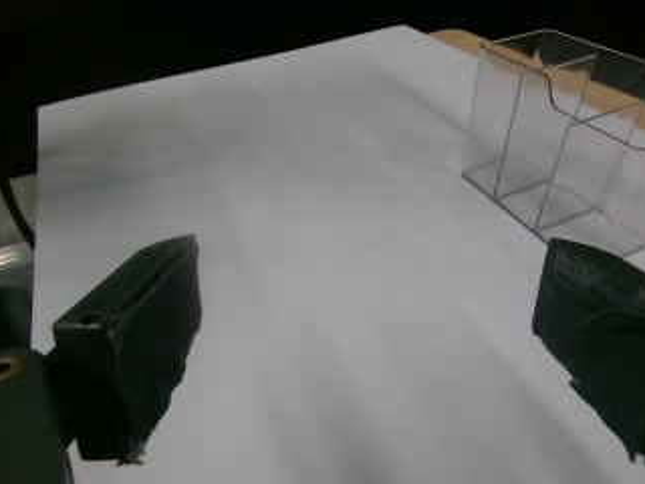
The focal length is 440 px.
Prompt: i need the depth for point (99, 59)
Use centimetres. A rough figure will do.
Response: 95 cm

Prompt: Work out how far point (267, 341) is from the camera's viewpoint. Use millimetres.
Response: 245 mm

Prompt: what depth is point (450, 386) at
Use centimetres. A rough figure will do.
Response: 22 cm

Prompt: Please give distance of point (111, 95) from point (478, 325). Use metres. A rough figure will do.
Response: 0.49 m

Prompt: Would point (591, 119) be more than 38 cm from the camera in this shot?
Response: No

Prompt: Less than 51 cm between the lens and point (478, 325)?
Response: Yes

